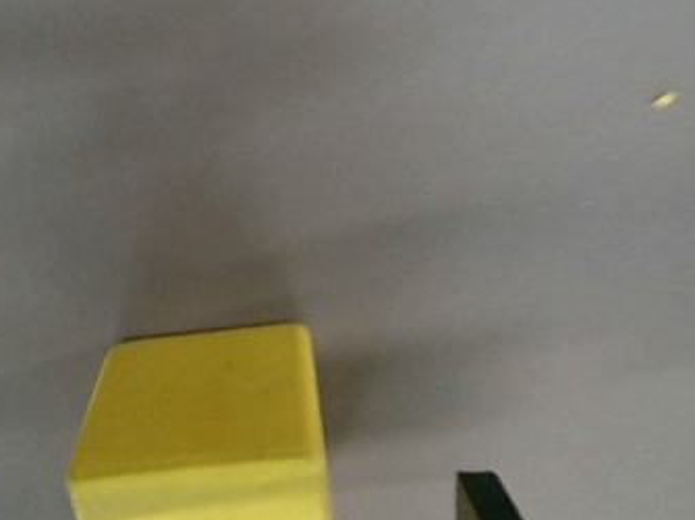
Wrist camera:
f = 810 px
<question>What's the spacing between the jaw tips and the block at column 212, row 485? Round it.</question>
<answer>1 centimetre.</answer>
